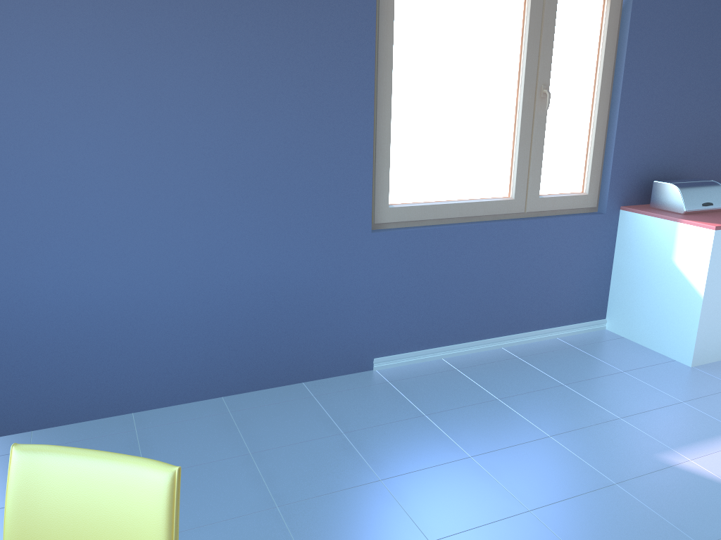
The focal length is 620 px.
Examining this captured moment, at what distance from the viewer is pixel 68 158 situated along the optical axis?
235 centimetres

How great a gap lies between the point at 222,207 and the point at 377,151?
77 centimetres

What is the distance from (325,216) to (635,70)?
192 centimetres

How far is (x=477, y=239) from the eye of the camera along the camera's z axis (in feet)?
10.6

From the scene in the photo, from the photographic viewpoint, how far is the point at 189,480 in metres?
2.24

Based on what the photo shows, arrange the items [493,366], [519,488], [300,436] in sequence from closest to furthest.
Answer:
[519,488]
[300,436]
[493,366]

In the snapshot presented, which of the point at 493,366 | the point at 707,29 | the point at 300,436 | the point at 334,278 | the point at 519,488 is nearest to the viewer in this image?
the point at 519,488

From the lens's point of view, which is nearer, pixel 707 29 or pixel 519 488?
pixel 519 488

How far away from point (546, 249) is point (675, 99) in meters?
1.16

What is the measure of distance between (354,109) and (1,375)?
1.81 meters

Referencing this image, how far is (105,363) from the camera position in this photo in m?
2.60

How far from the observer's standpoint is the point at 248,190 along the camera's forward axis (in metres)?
2.67

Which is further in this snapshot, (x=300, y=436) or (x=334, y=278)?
(x=334, y=278)

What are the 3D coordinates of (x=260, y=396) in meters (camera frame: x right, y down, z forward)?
(-0.46, 0.58, 2.87)

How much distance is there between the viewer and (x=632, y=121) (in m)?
3.45

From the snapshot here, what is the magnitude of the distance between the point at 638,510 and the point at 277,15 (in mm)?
2289

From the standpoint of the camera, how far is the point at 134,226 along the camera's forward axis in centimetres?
251

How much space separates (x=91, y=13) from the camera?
2261 millimetres

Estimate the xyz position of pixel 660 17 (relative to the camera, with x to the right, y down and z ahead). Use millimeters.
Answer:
(1606, -1357, 3347)

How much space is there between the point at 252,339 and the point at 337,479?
838 mm

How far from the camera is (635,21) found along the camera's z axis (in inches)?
129

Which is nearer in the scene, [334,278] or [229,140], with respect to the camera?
[229,140]

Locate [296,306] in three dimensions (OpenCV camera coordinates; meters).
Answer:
(-0.30, 0.17, 2.90)
